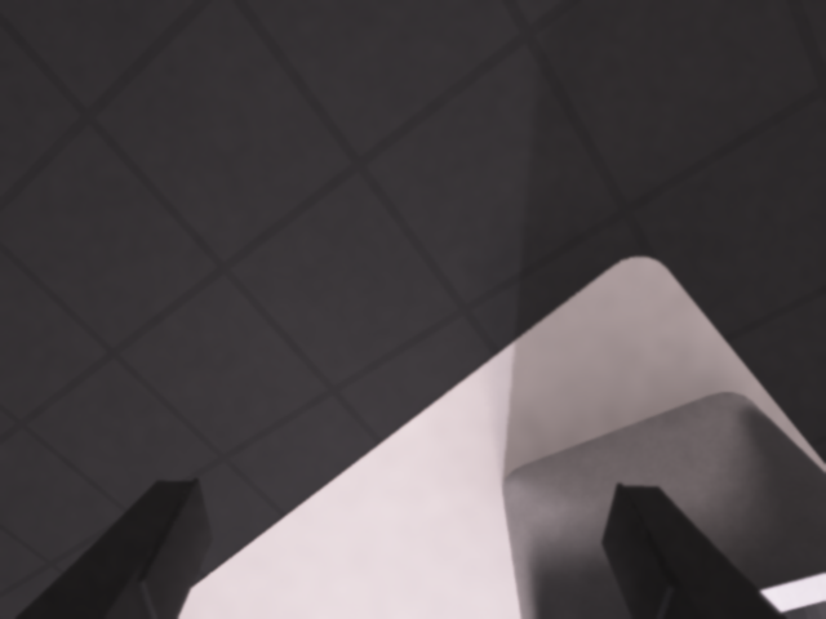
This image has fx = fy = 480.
- How far does the arm still need to advance before the fingertips are even with point (x=545, y=495)? Use a full sentence.
- Projected onto the approach axis, the distance from the fingertips to point (x=545, y=495) comes to 3.6 centimeters.
- How far does the arm still need to advance before the fingertips are even with point (x=507, y=1)? Use a full sentence.
- Projected onto the approach axis, the distance from the fingertips to point (x=507, y=1) comes to 5.7 centimeters.
- How far does the arm still need to advance before the fingertips are even with point (x=533, y=571)? Use a full sentence.
- Projected onto the approach axis, the distance from the fingertips to point (x=533, y=571) comes to 1.4 centimeters.
- What is the two-direction offset between the gripper axis and point (x=533, y=571)? Use a full sentence.
- Centering the claw on point (x=533, y=571) means moving it 3.3 centimeters to the right and 3.7 centimeters down.
